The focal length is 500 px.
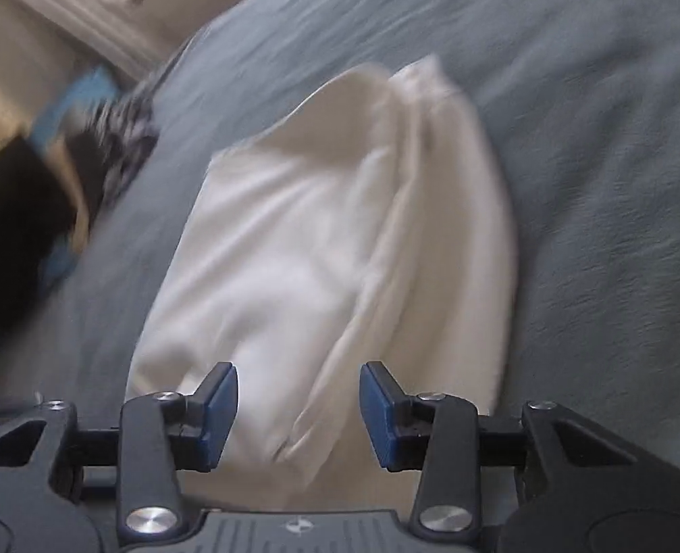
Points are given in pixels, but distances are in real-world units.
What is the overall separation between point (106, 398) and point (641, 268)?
42.2cm

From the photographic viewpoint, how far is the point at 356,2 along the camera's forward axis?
531 mm

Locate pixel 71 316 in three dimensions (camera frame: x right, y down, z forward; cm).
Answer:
(-34.2, 5.6, 57.6)

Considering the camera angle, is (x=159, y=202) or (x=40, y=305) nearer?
(x=159, y=202)

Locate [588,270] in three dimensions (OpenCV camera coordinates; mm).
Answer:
(112, -1, 206)

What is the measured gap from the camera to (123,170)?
756 mm

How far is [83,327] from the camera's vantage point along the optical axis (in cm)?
53.4

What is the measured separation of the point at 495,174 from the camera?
0.260 metres

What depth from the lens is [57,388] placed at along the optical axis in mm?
495

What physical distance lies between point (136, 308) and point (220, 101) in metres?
0.321

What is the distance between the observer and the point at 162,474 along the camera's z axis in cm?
6.5

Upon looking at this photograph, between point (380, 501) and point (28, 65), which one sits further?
point (28, 65)

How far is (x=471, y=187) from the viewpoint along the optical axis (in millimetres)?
255

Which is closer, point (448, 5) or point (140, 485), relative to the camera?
point (140, 485)

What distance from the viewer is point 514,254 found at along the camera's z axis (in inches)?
9.23

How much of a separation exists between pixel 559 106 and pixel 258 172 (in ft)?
0.730

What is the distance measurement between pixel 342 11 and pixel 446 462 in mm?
588
